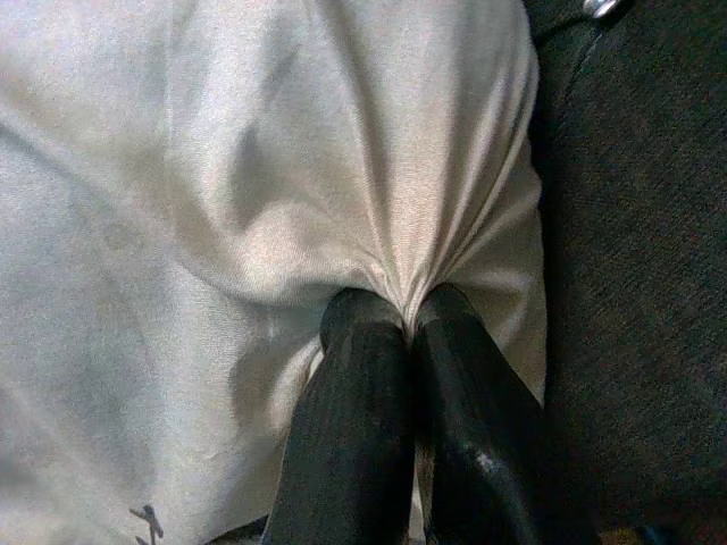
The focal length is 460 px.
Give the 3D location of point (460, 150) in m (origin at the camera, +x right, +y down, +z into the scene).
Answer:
(0.020, -0.024, 0.094)

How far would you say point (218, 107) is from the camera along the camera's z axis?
0.09 metres

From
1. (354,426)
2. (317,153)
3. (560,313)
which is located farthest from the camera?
(560,313)

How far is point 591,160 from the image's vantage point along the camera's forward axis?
0.360 ft

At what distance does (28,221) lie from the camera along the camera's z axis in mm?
104

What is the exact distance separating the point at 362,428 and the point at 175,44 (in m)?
0.08

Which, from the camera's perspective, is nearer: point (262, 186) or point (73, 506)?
point (262, 186)

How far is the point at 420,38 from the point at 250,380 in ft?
0.26

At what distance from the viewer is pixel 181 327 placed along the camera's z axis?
10.3cm

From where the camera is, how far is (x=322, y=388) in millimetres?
65

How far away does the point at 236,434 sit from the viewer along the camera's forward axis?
4.21 inches

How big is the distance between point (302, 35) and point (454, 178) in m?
0.04

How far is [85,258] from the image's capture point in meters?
0.10

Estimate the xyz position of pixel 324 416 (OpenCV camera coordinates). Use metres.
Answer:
(-0.005, 0.019, 0.061)

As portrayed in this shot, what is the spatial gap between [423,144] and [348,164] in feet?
0.05

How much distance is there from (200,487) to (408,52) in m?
0.11

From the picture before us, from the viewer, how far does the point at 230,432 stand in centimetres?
10.7

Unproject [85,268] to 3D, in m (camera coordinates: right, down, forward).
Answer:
(-0.064, 0.000, 0.106)

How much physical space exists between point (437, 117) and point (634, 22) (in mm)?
59

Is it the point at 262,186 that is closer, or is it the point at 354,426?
the point at 354,426

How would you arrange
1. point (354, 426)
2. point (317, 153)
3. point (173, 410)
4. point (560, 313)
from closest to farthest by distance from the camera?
point (354, 426) < point (317, 153) < point (173, 410) < point (560, 313)

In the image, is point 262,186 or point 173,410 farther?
point 173,410

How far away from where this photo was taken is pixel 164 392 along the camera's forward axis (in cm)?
11.2
